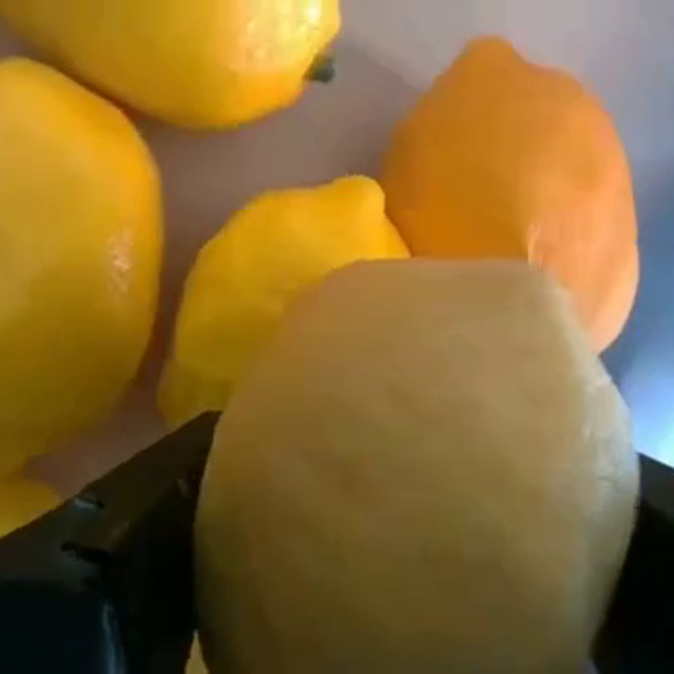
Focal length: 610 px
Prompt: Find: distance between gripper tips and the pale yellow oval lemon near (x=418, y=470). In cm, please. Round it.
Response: 4 cm

